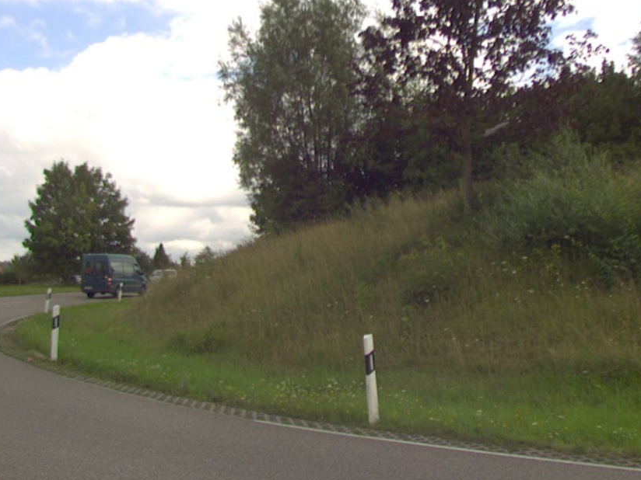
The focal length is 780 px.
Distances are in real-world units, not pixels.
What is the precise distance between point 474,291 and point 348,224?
8543 mm

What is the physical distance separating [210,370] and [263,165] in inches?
596

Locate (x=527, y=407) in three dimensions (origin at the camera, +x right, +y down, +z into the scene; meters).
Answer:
(2.81, 2.22, 10.59)

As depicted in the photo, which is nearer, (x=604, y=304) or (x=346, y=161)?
(x=604, y=304)

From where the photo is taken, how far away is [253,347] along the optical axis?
52.3ft

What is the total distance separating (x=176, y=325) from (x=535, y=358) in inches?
409

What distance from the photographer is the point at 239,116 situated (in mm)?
27847

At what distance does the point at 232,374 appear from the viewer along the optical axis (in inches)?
569

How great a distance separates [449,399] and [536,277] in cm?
404

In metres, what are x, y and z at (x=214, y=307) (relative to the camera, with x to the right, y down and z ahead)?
(-2.75, 1.70, 19.86)

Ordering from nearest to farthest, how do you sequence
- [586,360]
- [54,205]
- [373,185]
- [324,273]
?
1. [586,360]
2. [324,273]
3. [373,185]
4. [54,205]

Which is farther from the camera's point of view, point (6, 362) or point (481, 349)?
point (6, 362)

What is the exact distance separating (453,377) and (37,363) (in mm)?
8226

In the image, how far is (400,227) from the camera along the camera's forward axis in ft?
60.3

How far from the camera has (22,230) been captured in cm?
6574

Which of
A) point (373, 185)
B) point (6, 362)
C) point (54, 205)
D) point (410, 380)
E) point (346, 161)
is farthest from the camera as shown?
point (54, 205)

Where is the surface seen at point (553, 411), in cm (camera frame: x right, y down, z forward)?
(307, 221, 1031)

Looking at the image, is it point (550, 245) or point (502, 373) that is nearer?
point (502, 373)

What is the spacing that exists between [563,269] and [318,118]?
558 inches

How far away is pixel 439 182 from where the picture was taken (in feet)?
87.7

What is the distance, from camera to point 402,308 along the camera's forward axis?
49.2 ft

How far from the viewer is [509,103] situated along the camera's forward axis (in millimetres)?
16258

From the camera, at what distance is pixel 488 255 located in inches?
617
